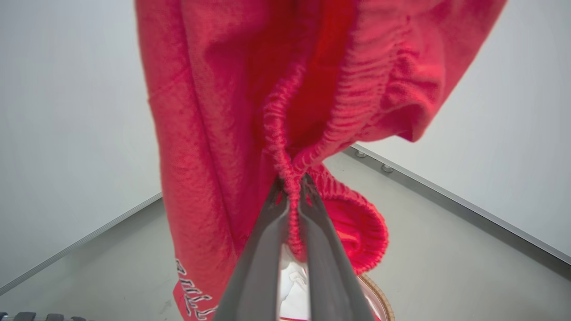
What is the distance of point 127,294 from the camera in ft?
1.479

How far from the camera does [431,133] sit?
52.1cm

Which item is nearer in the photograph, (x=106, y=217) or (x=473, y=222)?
(x=106, y=217)

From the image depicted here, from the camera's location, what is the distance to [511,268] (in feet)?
1.644

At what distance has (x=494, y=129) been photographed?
1.401 ft

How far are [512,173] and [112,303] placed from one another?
88.1 cm

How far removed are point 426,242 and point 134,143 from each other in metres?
0.729

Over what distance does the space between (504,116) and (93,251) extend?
95.2 cm

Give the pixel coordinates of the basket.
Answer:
[382, 299]

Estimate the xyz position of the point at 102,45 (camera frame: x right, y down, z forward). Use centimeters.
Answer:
(-29.5, -18.6, 33.8)

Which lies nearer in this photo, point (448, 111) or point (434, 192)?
point (448, 111)

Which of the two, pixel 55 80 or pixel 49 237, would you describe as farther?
pixel 49 237

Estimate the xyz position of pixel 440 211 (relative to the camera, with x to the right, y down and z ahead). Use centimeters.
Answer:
(45.0, 14.9, 62.2)

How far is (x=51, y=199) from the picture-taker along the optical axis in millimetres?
383

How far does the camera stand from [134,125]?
0.433 metres

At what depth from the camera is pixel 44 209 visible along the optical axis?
0.380 m

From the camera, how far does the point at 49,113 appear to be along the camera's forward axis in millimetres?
328

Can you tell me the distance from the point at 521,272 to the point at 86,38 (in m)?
1.003
